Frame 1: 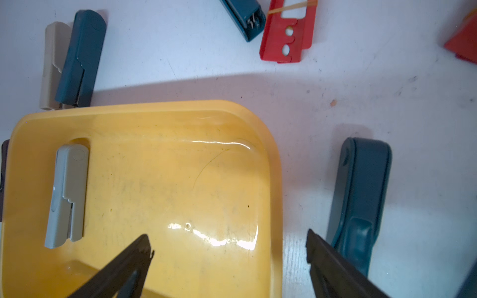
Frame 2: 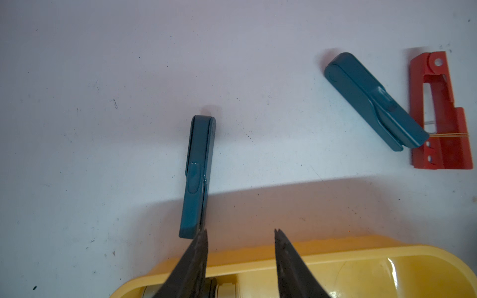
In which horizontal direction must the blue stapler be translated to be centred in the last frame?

left

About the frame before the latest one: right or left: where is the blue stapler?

left

